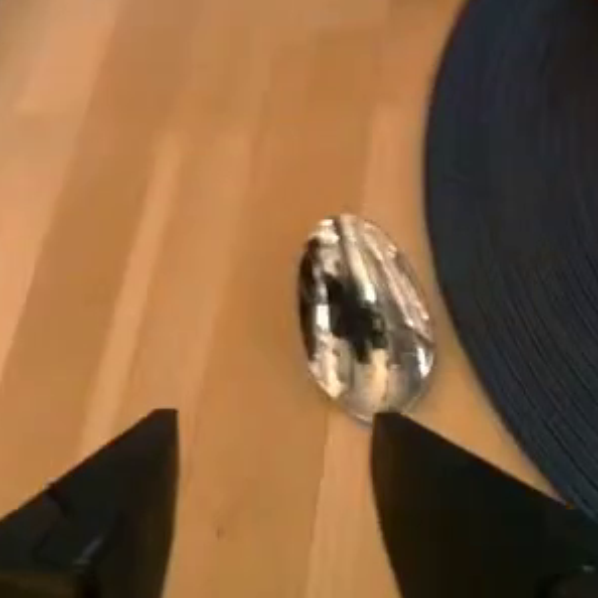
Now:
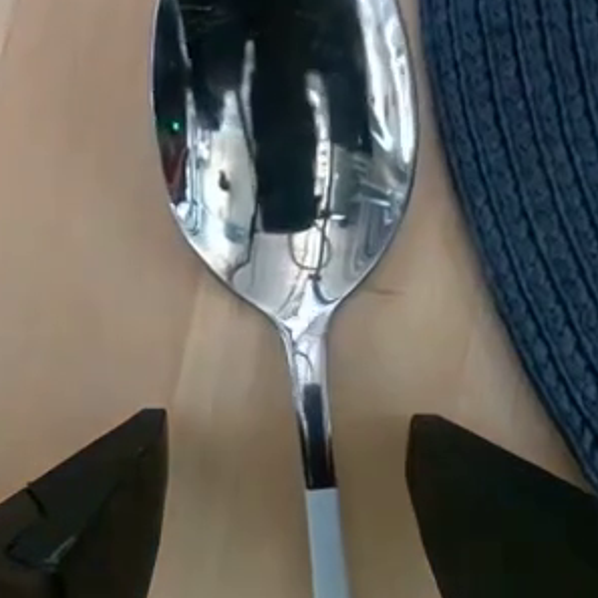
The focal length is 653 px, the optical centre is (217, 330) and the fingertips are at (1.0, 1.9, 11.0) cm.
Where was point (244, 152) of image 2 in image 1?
[344, 335]
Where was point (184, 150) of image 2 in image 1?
[314, 338]
